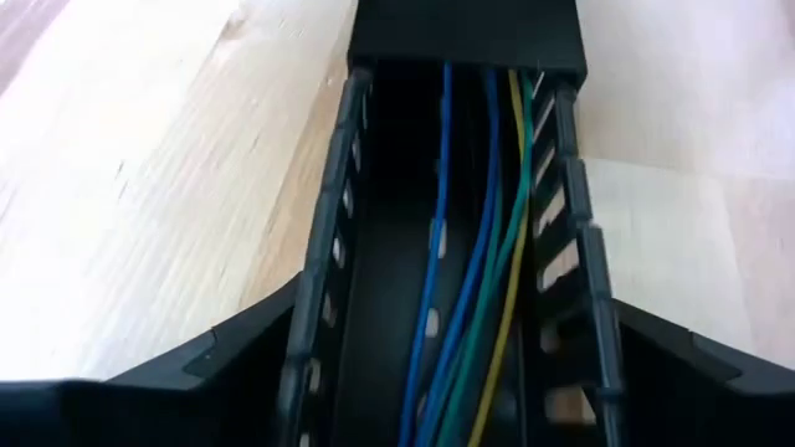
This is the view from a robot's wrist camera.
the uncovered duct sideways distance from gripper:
left 1 in
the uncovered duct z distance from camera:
3 in
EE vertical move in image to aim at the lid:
up
